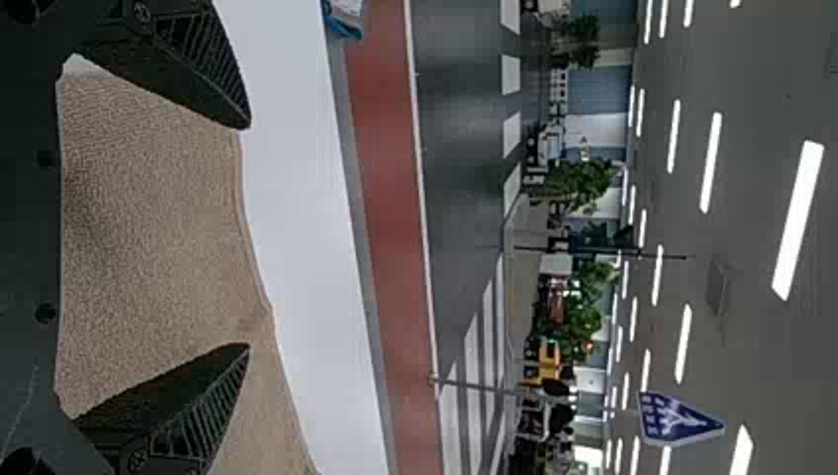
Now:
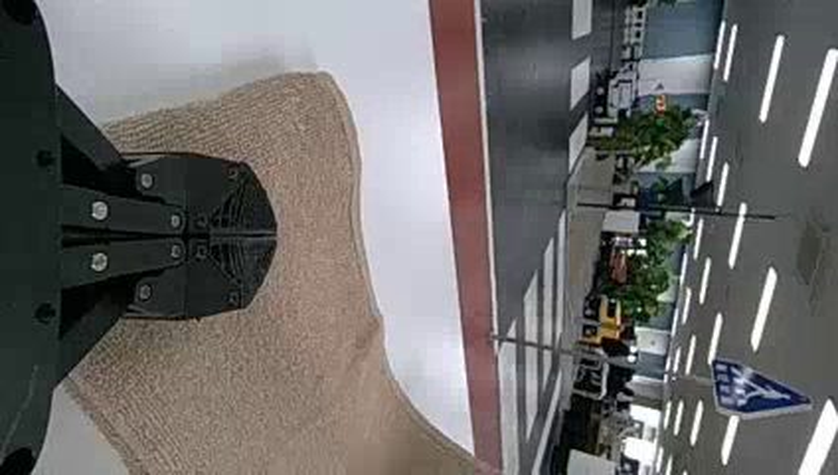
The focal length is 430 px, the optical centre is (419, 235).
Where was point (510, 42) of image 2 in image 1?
[442, 97]
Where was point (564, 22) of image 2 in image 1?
[494, 81]
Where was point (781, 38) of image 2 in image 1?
[678, 102]
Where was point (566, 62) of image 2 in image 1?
[497, 116]
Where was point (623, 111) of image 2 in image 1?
[552, 161]
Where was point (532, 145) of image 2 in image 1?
[468, 191]
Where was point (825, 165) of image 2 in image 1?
[721, 211]
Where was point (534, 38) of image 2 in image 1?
[466, 93]
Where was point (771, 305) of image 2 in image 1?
[690, 339]
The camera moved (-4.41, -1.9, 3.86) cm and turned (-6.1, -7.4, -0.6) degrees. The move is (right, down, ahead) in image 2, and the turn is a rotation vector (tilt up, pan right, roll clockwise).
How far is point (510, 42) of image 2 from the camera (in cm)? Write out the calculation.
Match in image 1: (442, 97)
Lens distortion: small
With the camera's turn undone = (442, 97) rotated by (6.1, 7.4, 0.6) degrees = (502, 42)
Disparity in x = 502 - 510 = -8 px, too small to triangulate
Depth by eye: about 337.2 cm
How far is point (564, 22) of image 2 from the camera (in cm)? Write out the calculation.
Match in image 1: (494, 81)
Lens distortion: small
With the camera's turn undone = (494, 81) rotated by (6.1, 7.4, 0.6) degrees = (560, 22)
Disparity in x = 560 - 564 = -4 px, too small to triangulate
Depth by eye: about 507.5 cm
